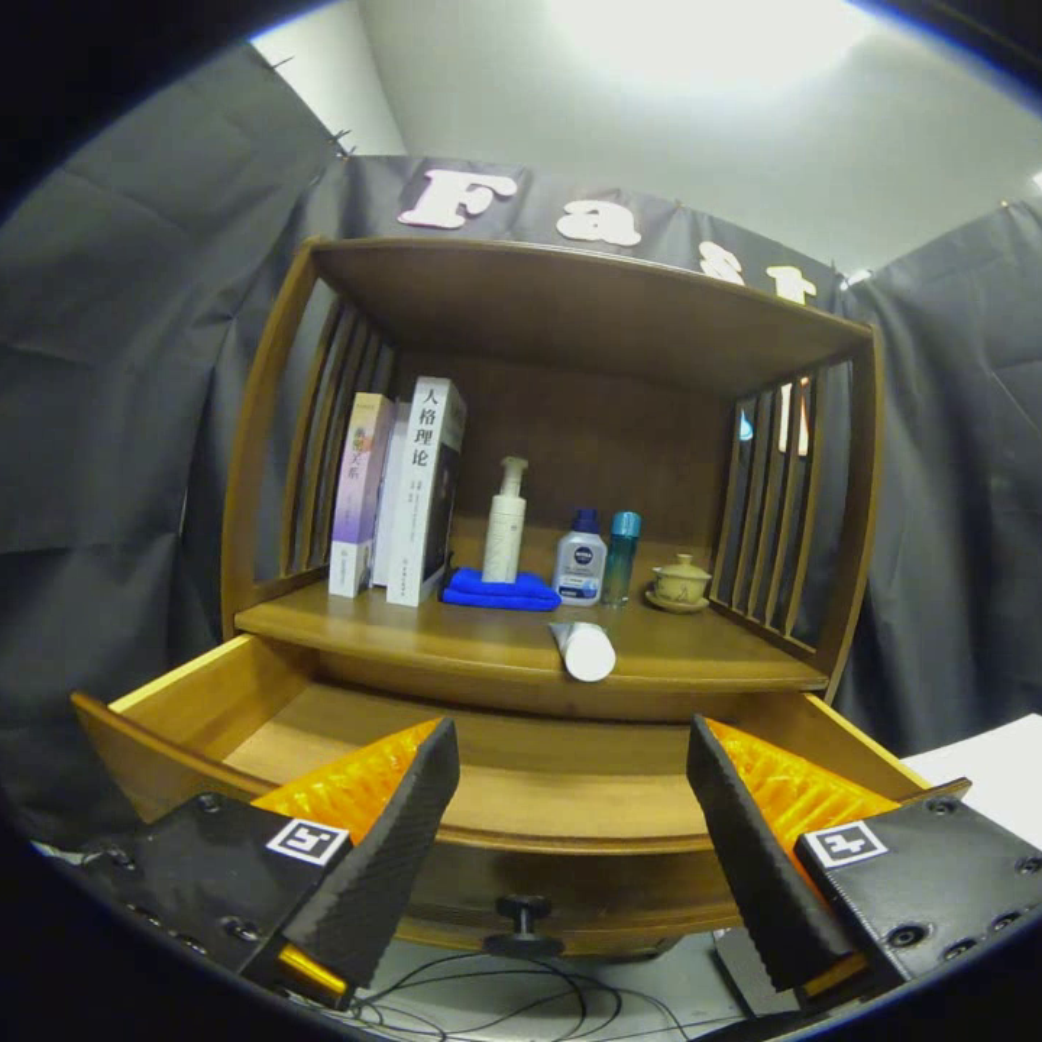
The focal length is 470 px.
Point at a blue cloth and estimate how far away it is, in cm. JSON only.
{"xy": [526, 595], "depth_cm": 53.2}
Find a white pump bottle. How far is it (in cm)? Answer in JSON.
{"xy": [507, 504], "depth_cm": 57.3}
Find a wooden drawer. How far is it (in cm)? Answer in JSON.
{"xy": [570, 827], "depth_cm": 28.5}
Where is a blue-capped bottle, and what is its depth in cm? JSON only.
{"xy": [615, 588], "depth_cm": 61.2}
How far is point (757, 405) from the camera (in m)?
0.626
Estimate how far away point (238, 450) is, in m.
0.292
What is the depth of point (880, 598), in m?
1.024
